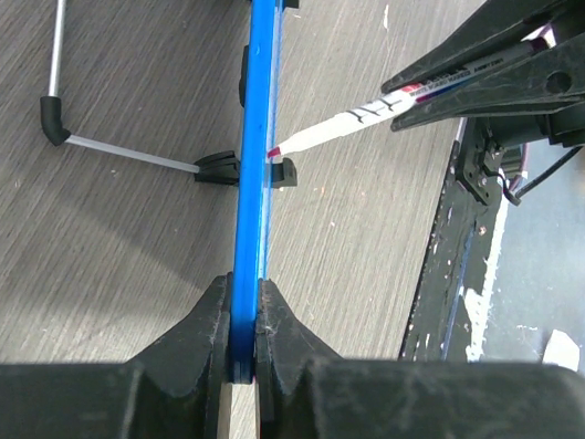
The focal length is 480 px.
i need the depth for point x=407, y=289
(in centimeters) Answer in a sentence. The distance between the lens and point x=407, y=289 is 46.3 cm.
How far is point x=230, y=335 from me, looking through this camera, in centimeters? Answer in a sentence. The camera is separated from point x=230, y=335 by 11.1 cm.
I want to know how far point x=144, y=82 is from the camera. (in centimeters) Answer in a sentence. The range from the camera to point x=144, y=82 is 29.4 cm.
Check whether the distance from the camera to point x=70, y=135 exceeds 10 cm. Yes.
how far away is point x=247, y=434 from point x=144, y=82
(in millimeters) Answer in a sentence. distance from point x=144, y=82 to point x=247, y=434 is roughly 241 mm
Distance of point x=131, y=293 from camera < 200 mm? No.
